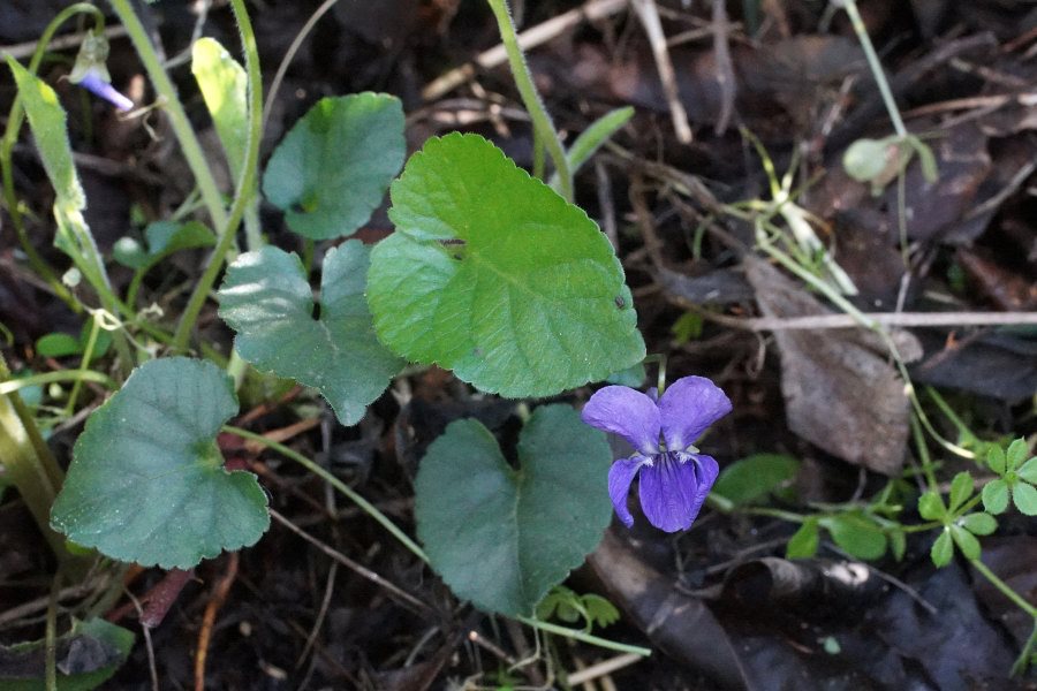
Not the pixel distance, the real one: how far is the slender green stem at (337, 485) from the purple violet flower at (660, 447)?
Roughly 5.5 centimetres.
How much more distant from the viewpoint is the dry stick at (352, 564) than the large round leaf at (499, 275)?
Roughly 3.2 centimetres.
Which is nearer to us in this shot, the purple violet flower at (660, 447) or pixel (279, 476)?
The purple violet flower at (660, 447).
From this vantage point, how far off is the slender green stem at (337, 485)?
Roughly 23.7 centimetres.
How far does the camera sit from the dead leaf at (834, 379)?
Roughly 26.2 centimetres.
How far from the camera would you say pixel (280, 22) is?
Roughly 29.1 centimetres.
